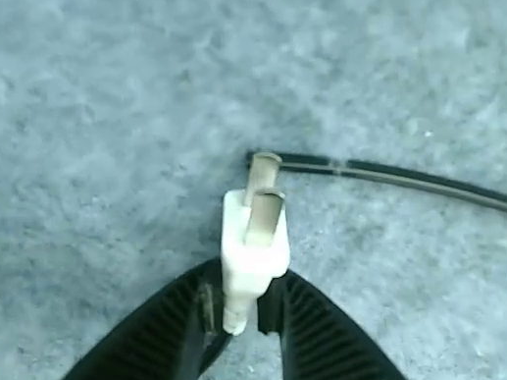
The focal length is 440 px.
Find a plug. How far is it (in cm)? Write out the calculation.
Location: (255, 236)
Endpoints: (222, 244), (288, 241)
Size in pixels = sqrt((288 - 222)^2 + (244 - 241)^2) = 66 px
Real size ≈ 1.5 cm
Distance from the camera = focal length * real size / size in pixels = 440 * 1.5 / 66 = 10.0 cm
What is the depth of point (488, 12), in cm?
8.6
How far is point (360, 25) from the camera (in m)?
0.088
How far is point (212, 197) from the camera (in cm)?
10.9
